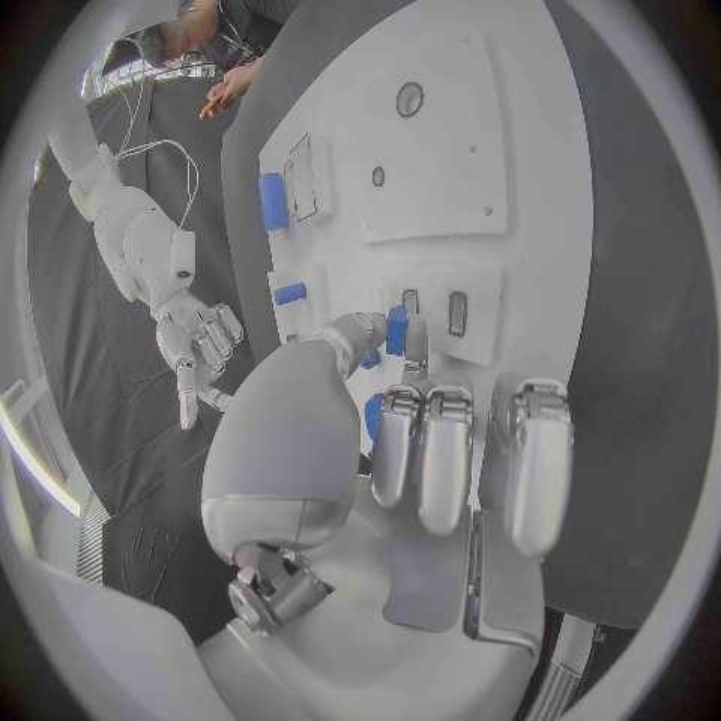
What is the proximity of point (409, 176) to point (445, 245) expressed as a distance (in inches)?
1.82

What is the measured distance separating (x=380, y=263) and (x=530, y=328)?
12.3 centimetres

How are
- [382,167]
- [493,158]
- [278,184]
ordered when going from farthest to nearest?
1. [278,184]
2. [382,167]
3. [493,158]

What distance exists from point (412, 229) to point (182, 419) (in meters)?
0.269

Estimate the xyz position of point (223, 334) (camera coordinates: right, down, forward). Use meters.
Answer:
(-0.183, -0.029, 0.229)

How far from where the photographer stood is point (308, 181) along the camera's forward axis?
6.63 inches

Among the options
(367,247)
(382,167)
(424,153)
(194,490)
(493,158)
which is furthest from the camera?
(194,490)

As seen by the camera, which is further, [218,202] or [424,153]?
[218,202]

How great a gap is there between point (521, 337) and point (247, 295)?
1.960 ft

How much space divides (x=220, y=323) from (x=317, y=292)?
5.60 inches

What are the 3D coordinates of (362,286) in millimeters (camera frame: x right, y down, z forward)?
(0, -54, 178)

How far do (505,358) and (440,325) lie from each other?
0.163 feet

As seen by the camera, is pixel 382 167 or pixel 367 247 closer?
pixel 382 167

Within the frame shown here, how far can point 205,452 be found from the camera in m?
0.992

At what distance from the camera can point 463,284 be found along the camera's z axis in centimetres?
11.7

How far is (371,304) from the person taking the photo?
0.178m

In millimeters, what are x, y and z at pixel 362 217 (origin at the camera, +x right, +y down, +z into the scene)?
(0, -97, 154)

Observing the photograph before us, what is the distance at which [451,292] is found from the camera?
124 mm

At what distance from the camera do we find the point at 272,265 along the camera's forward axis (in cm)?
33.0

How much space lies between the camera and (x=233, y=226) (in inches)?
18.40

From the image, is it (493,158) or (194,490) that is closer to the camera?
(493,158)

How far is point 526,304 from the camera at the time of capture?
9.8 centimetres

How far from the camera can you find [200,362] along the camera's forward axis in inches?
8.48
